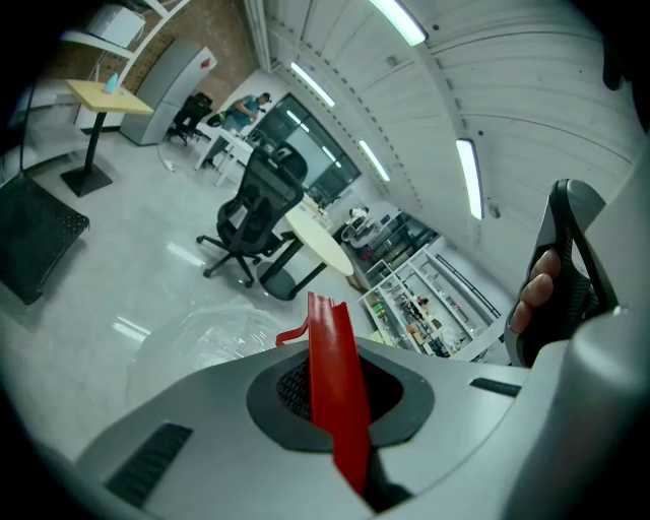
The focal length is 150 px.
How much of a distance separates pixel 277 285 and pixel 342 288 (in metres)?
1.864

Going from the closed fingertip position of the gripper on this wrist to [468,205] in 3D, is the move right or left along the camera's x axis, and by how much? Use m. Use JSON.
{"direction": "right", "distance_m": 2.597}

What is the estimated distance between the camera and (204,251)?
1.219m

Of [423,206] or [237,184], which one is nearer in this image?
[237,184]

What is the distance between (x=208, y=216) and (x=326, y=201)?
183.69 inches

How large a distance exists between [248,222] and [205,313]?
0.727 meters

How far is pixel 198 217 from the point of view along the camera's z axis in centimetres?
140.7

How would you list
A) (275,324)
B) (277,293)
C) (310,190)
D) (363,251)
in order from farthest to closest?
1. (363,251)
2. (310,190)
3. (277,293)
4. (275,324)

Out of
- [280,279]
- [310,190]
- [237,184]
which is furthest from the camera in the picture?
[310,190]

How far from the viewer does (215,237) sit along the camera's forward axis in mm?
1460

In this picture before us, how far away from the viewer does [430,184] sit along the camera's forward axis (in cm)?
286.7

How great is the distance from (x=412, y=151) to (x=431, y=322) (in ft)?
10.756

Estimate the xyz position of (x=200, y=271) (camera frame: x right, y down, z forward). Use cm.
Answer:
(-107.8, 9.4, 106.2)

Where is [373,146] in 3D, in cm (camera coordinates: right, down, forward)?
(120.0, -312.4, 355.1)

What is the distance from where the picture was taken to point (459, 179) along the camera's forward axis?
6.402 feet

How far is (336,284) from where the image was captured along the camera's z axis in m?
3.257

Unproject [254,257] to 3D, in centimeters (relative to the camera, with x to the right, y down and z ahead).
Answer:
(-83.4, -3.4, 160.3)

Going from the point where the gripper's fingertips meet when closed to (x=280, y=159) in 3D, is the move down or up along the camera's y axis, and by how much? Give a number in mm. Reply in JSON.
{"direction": "up", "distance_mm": 668}

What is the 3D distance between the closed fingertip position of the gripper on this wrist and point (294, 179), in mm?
961

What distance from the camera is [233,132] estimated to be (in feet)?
6.110

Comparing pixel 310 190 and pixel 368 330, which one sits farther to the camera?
pixel 310 190

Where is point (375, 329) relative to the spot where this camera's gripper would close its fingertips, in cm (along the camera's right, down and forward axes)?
(97.4, 142.9, 293.8)

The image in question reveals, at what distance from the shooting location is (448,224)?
338.0 centimetres

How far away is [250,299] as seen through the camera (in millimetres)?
1309

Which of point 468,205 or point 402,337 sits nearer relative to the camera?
point 468,205

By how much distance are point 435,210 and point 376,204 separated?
9.448 feet

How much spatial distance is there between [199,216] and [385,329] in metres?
3.542
